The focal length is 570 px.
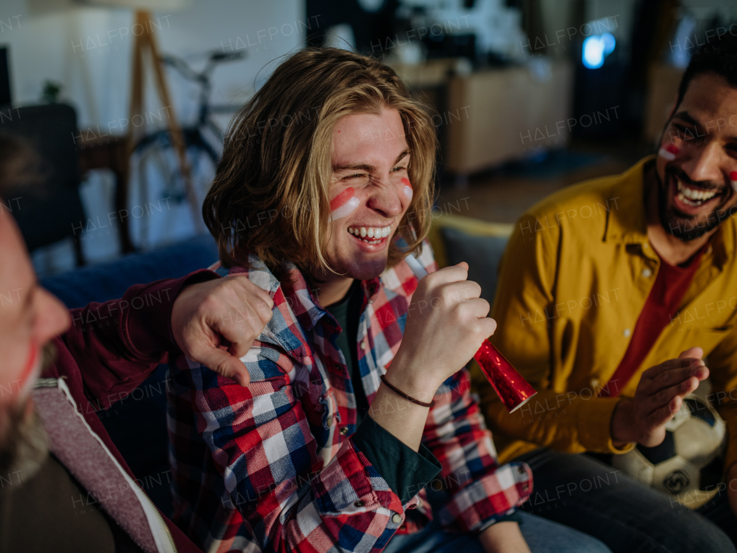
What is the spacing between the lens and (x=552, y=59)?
6196mm

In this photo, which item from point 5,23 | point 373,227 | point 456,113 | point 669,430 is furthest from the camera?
point 456,113

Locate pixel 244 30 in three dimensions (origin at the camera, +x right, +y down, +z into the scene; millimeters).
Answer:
(-872, -1729, 3983)

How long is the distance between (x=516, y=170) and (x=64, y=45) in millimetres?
4054

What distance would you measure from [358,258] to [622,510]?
68 centimetres

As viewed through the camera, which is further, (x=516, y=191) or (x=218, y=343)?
(x=516, y=191)

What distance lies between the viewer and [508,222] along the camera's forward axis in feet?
13.8

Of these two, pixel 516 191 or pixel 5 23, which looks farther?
pixel 516 191

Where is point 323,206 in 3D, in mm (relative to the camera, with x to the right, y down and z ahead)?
(-67, -103, 831)

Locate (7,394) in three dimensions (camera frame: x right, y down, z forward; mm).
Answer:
(-272, 89, 426)

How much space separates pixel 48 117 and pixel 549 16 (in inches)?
243

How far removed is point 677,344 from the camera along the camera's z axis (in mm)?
1199

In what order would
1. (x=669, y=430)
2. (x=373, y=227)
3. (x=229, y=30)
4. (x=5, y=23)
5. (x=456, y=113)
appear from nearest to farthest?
(x=373, y=227) < (x=669, y=430) < (x=5, y=23) < (x=229, y=30) < (x=456, y=113)

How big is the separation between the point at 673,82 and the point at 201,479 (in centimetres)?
551

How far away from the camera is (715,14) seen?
19.9 feet

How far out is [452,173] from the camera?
5234 mm

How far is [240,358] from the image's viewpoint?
0.71 metres

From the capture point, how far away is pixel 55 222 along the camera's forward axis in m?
2.22

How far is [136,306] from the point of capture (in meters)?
0.74

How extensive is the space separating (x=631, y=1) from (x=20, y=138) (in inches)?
328

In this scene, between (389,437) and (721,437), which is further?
(721,437)

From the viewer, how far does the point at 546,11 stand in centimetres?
663

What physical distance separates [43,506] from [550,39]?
7.21 metres
